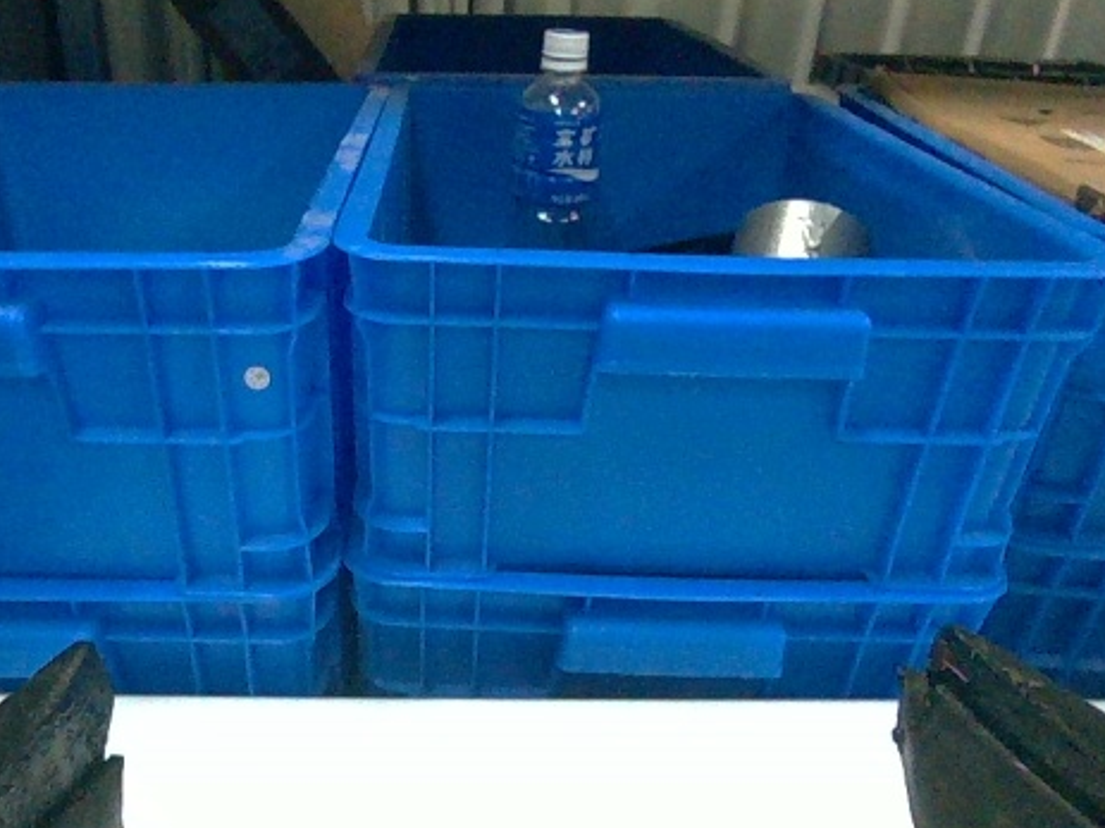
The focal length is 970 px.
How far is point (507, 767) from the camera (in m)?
0.42
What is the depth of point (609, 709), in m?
0.45
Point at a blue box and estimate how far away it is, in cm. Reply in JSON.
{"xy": [578, 414], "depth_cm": 40.5}
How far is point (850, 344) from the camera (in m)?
0.37
